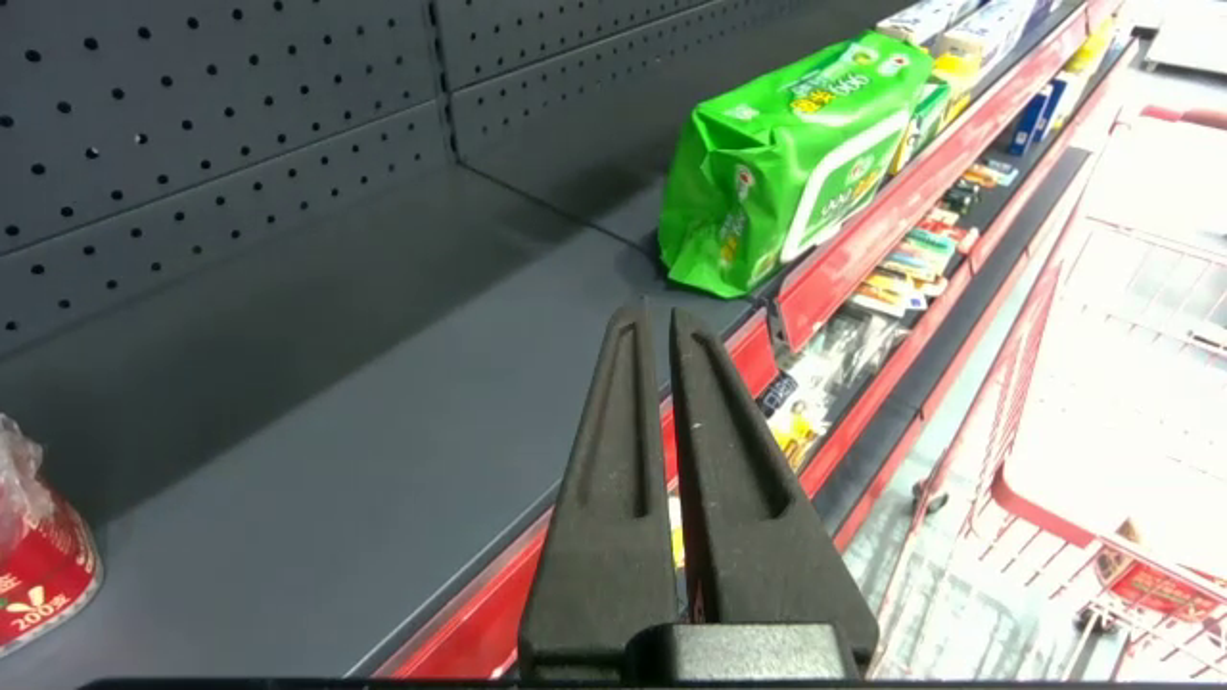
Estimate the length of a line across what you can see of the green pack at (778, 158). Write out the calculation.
True size ≈ 21.4 cm
Edges: (659, 245), (926, 52)
Size in pixels = √((926 - 659)² + (245 - 52)²) = 329 px
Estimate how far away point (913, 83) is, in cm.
39.2
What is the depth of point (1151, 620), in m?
0.518
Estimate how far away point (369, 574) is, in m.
0.266
